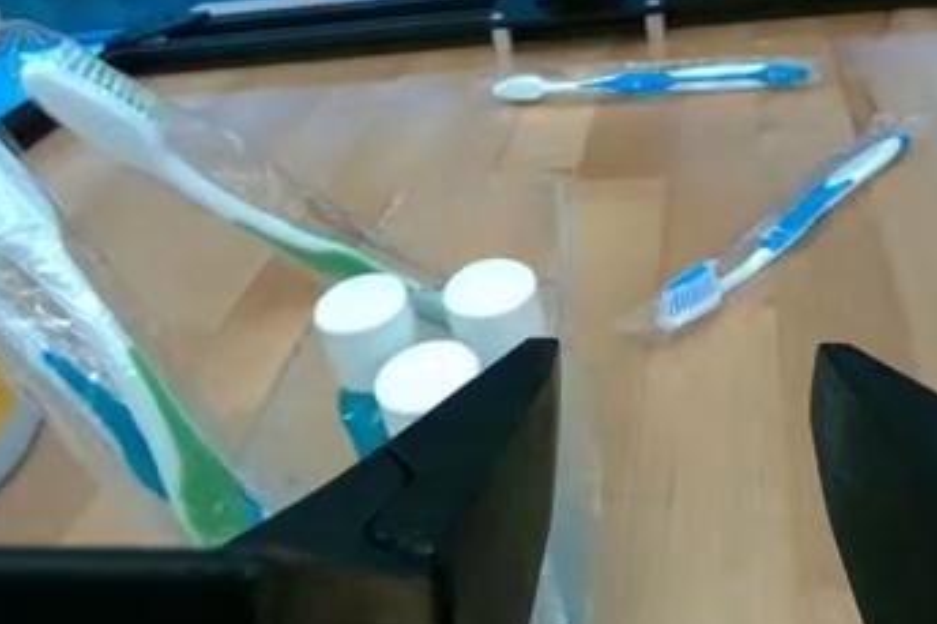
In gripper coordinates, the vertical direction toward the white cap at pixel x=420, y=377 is down.
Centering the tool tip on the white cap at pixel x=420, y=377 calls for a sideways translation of 4.9 cm to the left.
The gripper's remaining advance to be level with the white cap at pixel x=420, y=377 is 6.8 cm.
